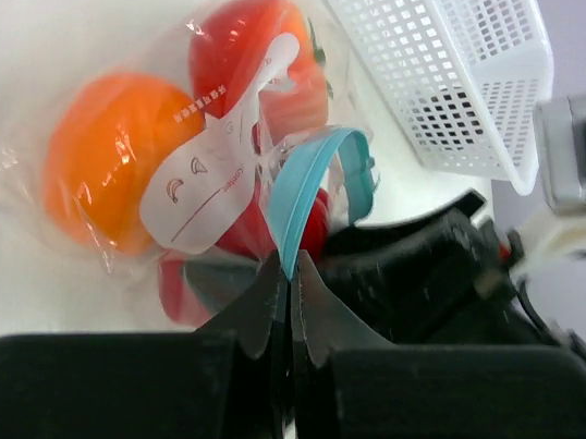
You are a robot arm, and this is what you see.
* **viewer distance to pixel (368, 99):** 16.5 inches
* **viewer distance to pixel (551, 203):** 5.6 inches
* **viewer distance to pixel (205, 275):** 6.9 inches
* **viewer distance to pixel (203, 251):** 6.7 inches
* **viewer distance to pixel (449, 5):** 20.8 inches
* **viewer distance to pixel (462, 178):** 21.9 inches
